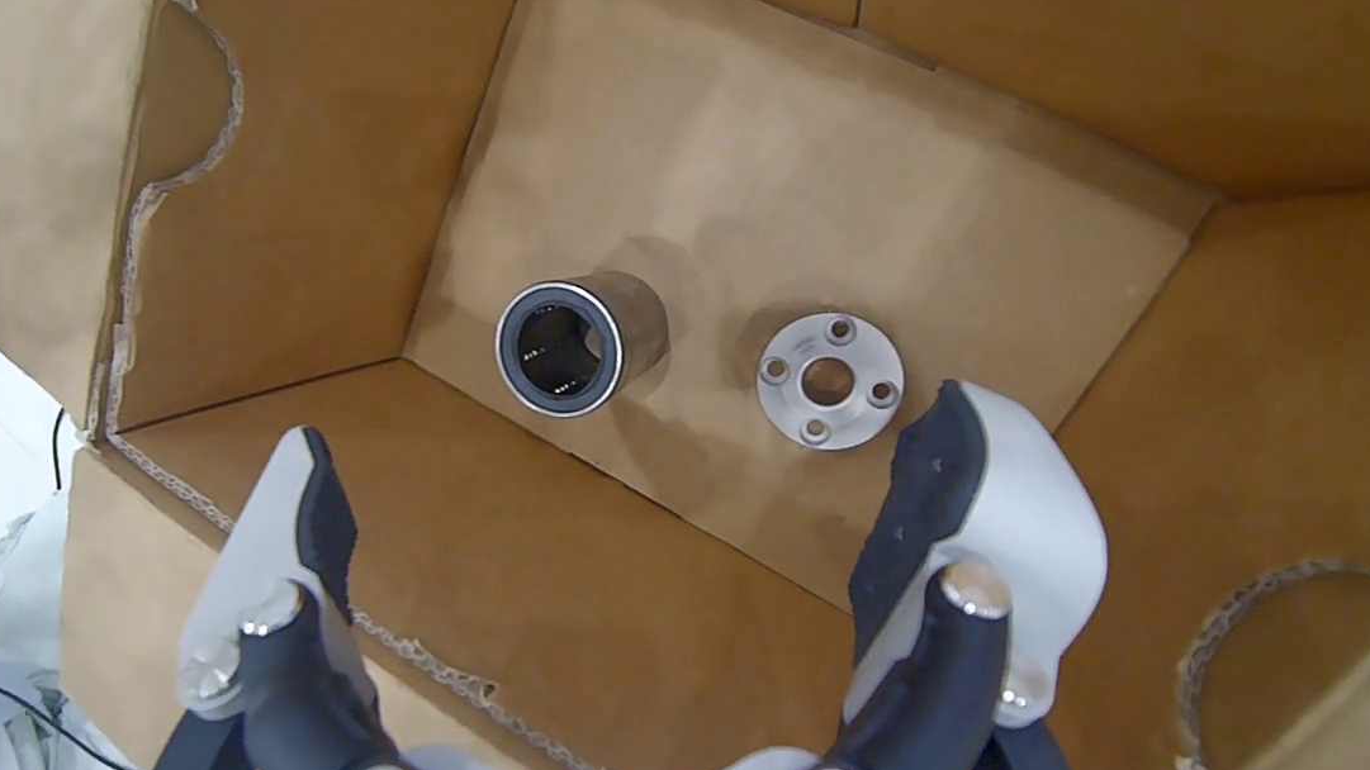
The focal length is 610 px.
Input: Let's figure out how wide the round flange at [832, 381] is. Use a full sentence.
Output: The round flange at [832, 381] is roughly 0.055 meters across.
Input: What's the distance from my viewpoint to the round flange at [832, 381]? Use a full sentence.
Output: The depth of the round flange at [832, 381] is 0.242 meters.
